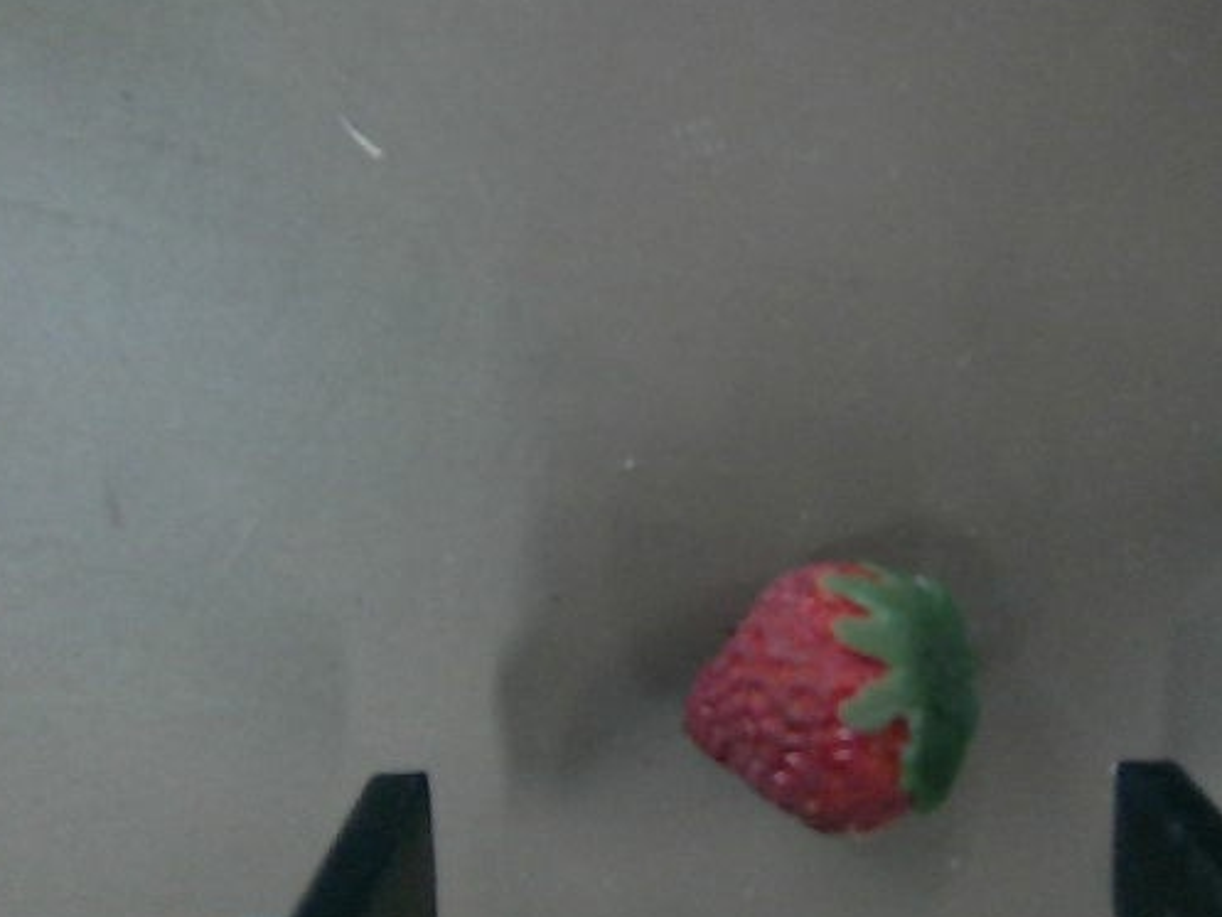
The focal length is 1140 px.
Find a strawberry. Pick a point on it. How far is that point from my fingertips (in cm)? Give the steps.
Where the fingertips would meet: at (766, 795), depth ~ 16.0 cm
Strawberry: at (837, 699), depth ~ 12.8 cm
Ahead = object depth - fingertip depth = 12.8 - 16.0 = -3.2 cm
Right of the fingertips ~ 0.5 cm
Down from the fingertips ~ -2.3 cm
Total distance = sqrt(ahead**2 + right**2 + down**2) = sqrt((-3.2)**2 + 0.5**2 + (-2.3)**2) = 4.0 cm
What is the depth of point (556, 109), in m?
0.137
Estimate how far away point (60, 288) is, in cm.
14.1
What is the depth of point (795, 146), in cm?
13.8
